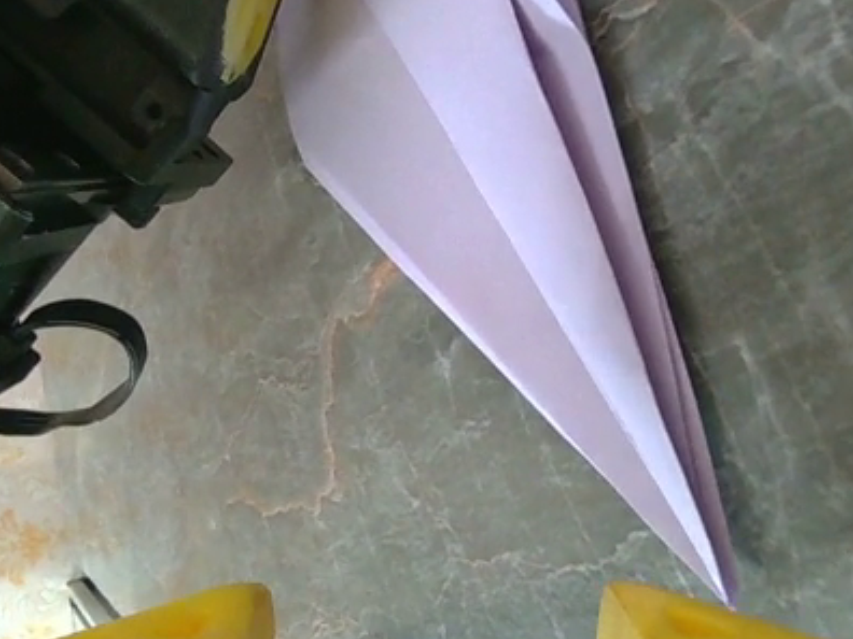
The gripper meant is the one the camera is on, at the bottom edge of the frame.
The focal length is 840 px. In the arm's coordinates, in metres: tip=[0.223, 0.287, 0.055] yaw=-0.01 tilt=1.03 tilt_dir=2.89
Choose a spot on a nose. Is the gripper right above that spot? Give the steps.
Nose: at (698, 541)
Going straight down, the gripper lands at: (686, 530)
Error right in the picture: about 0.002 m
Error up in the picture: about -0.001 m
Picture right, in the arm's axes = (cos(yaw), sin(yaw)) = (cos(-0.01), sin(-0.01)) = (1.000, -0.010)
Picture up, in the arm's axes = (-sin(yaw), cos(yaw)) = (0.010, 1.000)
Move = error right * picture right + error up * picture up = 0.002 * (1.000, -0.010) + (-0.001) * (0.010, 1.000) = (0.002, -0.001) m
New position = tip + move = (0.223, 0.287) + (0.002, -0.001) = (0.225, 0.286) m
Length of the move = sqrt(0.002^2 + (-0.001)^2) = 0.002 m
Lined up (within 0.02 m)? 0.002 < 0.02, so yes
